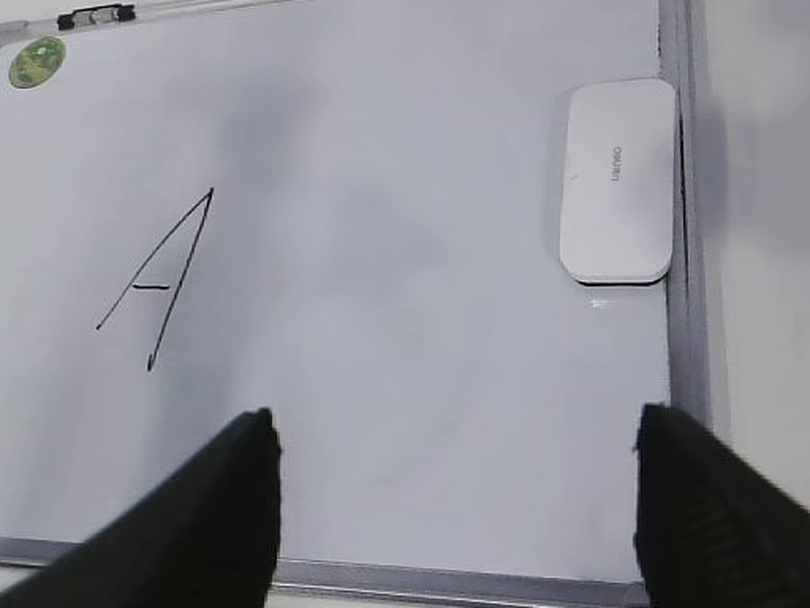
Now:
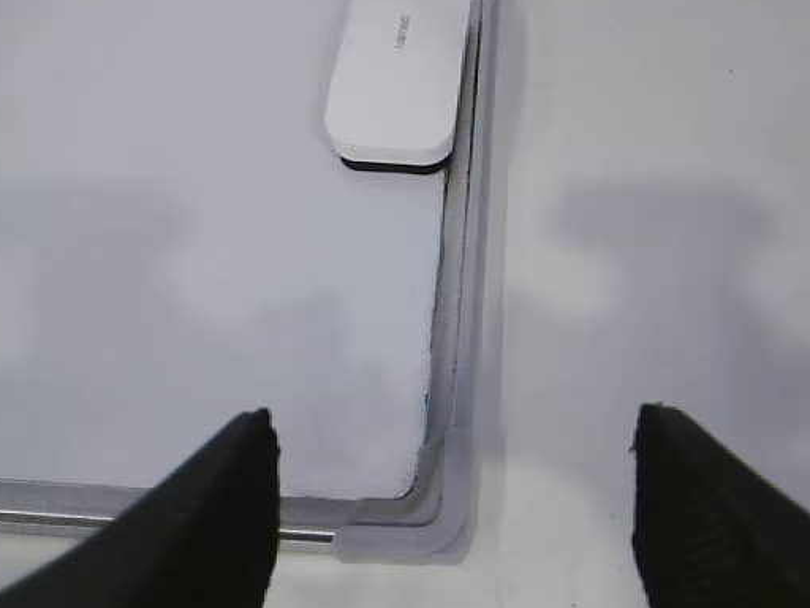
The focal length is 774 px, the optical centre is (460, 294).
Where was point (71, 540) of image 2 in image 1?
out of view
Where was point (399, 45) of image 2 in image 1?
[615, 177]
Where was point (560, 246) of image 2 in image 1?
[775, 347]
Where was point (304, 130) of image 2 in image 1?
[540, 253]
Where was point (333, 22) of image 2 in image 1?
[549, 142]
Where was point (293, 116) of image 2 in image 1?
[529, 240]
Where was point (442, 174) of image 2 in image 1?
[663, 284]
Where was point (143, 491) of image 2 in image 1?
[469, 575]
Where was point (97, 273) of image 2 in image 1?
[404, 396]
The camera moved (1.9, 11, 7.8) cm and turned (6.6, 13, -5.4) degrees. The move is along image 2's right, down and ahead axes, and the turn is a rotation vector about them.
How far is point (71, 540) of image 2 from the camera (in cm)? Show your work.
In image 1: out of view, so can't triangulate
Estimated depth ~ 28.3 cm
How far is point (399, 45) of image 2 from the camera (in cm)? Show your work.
In image 1: (615, 177)
Lens distortion: small
Without the rotation = (615, 177) rotated by (-6.6, -13, 5.4) degrees = (443, 275)
Disparity in y = 275 - 45 = 230 px
Pixels from centre = 275 - 294 = -19 px
Depth = (focal length * move down - pixels from centre * move ahead) / disparity = (774 * 11 - (-19) * 7.8) / 230 = (8514 - (-148.2)) / 230 = 8662.2 / 230 = 37.7 cm
